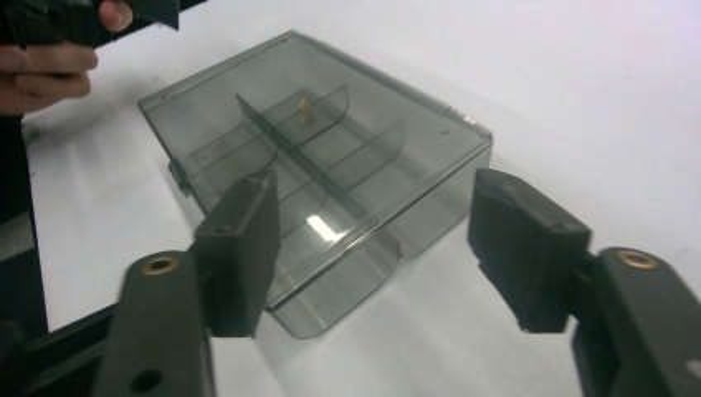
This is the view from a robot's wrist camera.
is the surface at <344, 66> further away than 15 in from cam No.
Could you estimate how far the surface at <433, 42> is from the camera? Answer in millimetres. Approximately 311 mm.
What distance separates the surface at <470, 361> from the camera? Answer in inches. Approximately 5.8 in.
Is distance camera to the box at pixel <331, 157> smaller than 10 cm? No.
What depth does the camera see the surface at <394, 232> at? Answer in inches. Approximately 6.1 in.
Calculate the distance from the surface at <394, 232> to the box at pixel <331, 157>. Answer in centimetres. Approximately 9.8 cm.
